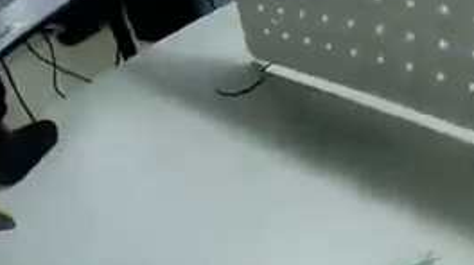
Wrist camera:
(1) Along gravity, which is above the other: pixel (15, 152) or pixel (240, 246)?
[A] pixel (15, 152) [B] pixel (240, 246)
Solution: [A]
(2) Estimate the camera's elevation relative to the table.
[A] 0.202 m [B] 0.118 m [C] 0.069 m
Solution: [A]
